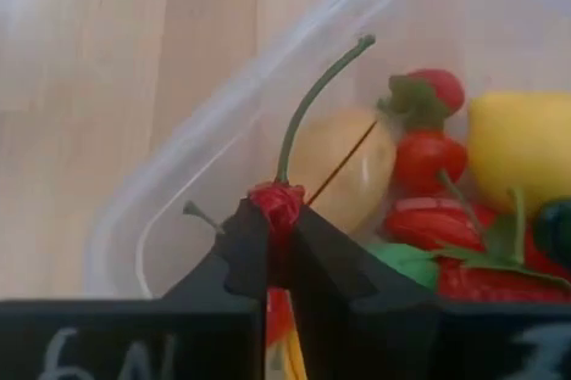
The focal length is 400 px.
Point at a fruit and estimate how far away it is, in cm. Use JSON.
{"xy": [430, 154], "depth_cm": 13.9}
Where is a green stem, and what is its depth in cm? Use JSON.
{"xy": [190, 210], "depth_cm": 17.5}
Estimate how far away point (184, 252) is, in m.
0.171
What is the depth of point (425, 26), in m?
0.182
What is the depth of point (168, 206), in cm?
17.7
